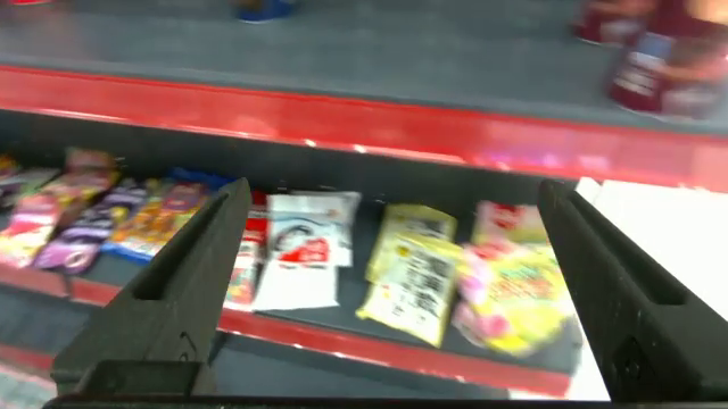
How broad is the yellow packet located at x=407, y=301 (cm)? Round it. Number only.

13

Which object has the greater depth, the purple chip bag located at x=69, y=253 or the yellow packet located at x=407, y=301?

purple chip bag

